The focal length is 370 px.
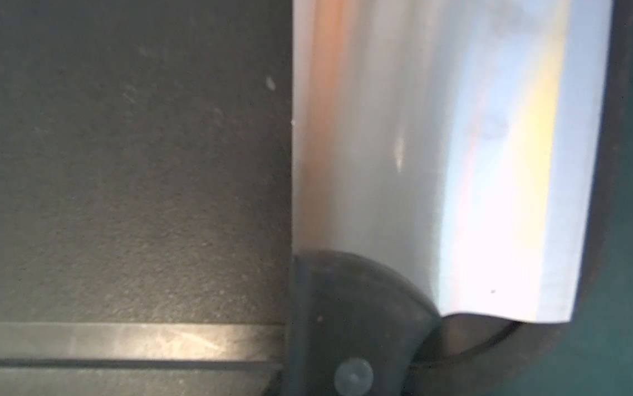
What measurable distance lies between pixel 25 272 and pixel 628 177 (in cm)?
14.6

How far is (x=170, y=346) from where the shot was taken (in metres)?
0.09

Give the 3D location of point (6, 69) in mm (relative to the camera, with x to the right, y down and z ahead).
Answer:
(-70, -26, 89)

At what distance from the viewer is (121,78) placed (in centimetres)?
8.8

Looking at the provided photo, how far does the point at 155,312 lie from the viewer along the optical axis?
0.09m

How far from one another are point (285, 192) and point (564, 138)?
0.06 m

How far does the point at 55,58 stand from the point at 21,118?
1.5 cm

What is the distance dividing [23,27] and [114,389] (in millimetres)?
82

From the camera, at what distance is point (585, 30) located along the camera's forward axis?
0.265 feet

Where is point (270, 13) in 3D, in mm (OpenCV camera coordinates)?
(-10, -37, 87)

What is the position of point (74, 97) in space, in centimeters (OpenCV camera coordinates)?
(-5.5, -2.1, 8.9)

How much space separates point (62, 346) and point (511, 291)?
0.11 m

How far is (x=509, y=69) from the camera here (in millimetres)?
80

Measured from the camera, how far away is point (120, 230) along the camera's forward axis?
9.0 cm

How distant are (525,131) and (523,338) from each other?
45mm

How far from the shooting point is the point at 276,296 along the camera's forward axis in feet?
0.29

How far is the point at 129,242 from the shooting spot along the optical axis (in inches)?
3.55

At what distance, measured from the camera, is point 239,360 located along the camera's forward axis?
0.09 m
